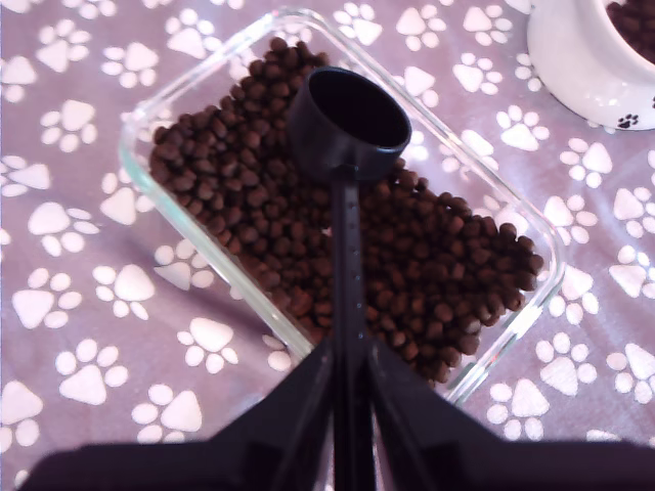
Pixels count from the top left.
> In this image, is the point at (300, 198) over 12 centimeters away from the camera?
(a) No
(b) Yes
b
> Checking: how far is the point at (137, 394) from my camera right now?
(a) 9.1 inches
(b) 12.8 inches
a
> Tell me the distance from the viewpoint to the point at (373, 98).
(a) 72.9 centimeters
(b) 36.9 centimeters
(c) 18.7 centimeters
c
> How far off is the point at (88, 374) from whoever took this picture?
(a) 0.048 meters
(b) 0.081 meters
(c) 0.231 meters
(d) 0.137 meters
c
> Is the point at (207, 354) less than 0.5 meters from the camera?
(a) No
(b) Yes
b
